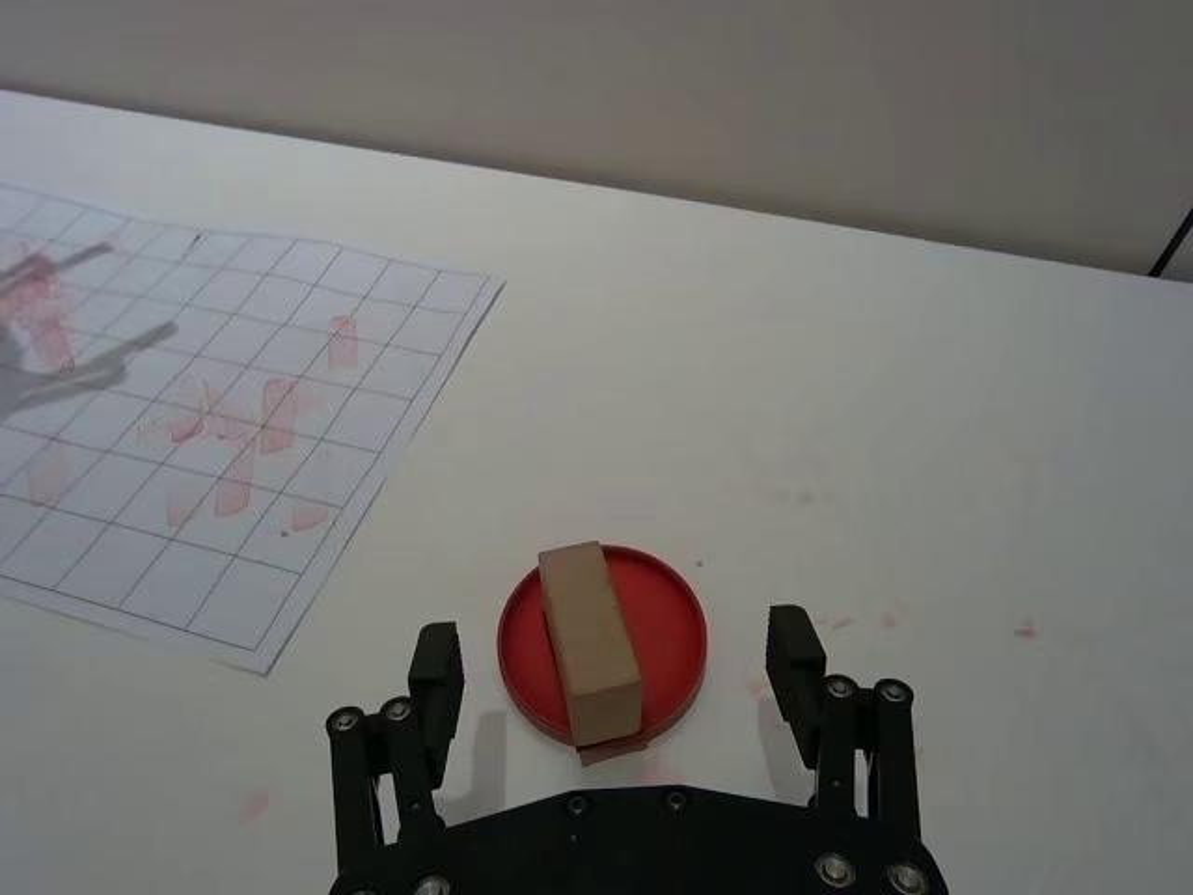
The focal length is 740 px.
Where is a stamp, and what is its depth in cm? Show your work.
Location: (591, 636)
Edge pixels: (572, 546), (612, 738)
Span in the image = sqrt((612 - 572)^2 + (738 - 546)^2) = 196 px
Actual span ≈ 5.4 cm
Depth = focal length * actual span / span in the image = 740 * 5.4 / 196 = 20.4 cm
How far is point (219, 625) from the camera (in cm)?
23.5
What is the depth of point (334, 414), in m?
0.29
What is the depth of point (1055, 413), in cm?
30.2
